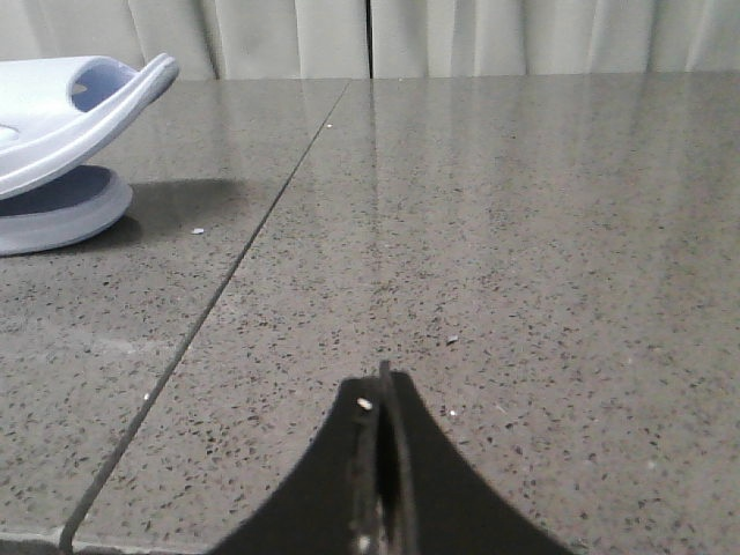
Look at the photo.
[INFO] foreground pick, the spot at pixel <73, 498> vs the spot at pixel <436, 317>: the spot at pixel <73, 498>
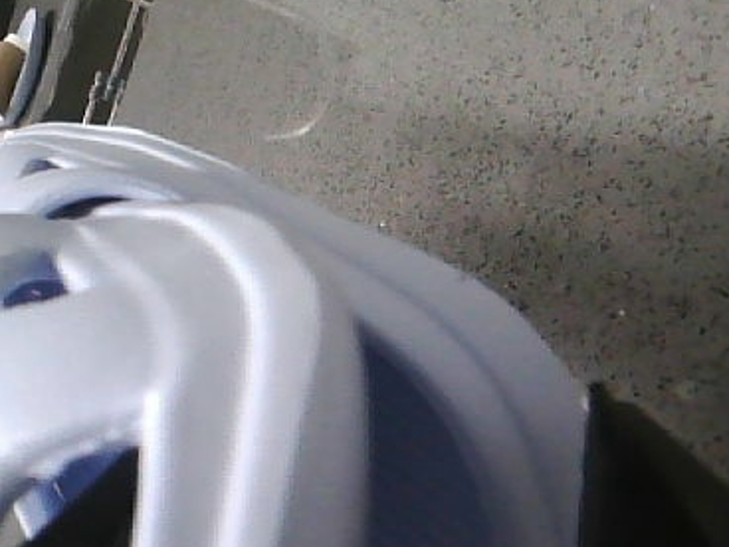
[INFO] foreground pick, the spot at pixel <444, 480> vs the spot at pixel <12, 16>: the spot at pixel <444, 480>
